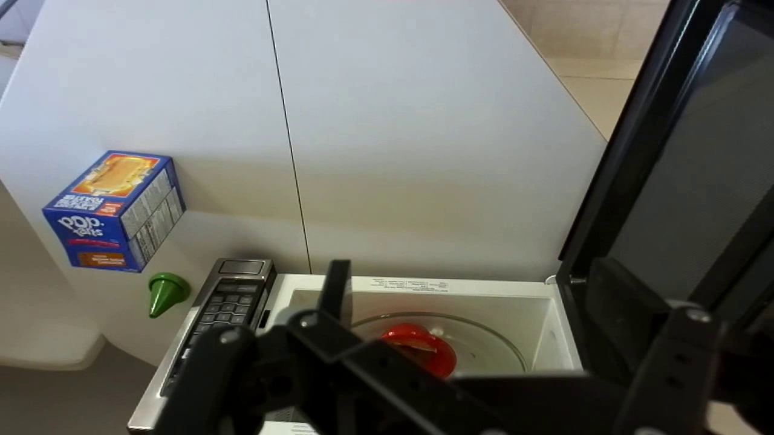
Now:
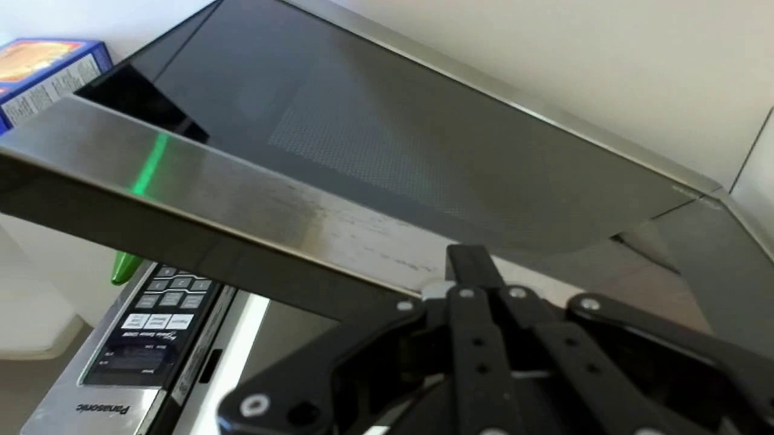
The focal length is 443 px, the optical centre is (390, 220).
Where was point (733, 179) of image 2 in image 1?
hidden
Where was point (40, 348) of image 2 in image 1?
[73, 362]
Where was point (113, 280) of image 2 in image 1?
[150, 314]
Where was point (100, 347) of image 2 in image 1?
[170, 371]
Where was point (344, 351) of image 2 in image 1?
on the gripper
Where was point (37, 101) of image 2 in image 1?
[136, 209]
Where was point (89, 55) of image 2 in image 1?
[164, 171]
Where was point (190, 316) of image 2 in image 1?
hidden
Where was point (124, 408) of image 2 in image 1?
hidden
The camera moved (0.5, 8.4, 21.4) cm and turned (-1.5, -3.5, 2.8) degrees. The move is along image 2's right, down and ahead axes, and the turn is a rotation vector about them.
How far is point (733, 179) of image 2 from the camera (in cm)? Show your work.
Match in image 1: hidden, so can't triangulate
Depth by eye ≈ 47.2 cm
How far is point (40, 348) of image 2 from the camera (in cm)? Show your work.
Match in image 1: (73, 362)
Lens distortion: small
Without the rotation = (73, 362) rotated by (1.5, 3.5, -2.8) degrees = (121, 358)
Disparity in x = 121 - 40 = 81 px
Pixels from centre = 121 - 390 = -269 px
Depth = (focal length · move right - pixels from centre · move ahead) / disparity = (443 · 0.5 - (-269) · 21.4) / 81 = (221.5 - (-5756.6)) / 81 = 5978.1 / 81 = 73.8 cm
